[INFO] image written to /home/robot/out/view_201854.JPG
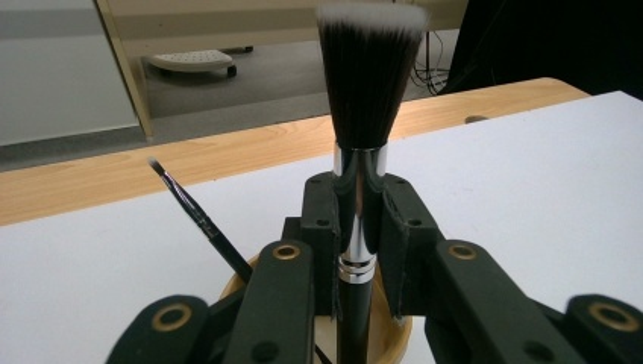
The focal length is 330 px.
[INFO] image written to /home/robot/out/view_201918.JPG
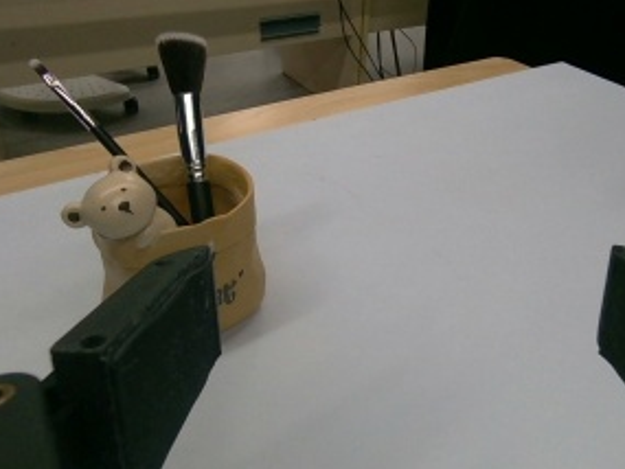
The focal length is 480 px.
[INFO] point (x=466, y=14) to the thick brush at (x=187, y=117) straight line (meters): 1.416
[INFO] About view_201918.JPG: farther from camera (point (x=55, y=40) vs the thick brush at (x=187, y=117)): point (x=55, y=40)
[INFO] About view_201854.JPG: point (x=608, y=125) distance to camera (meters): 0.417
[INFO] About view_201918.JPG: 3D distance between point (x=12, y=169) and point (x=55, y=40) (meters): 1.012
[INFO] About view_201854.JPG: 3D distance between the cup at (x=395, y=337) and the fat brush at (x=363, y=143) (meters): 0.070
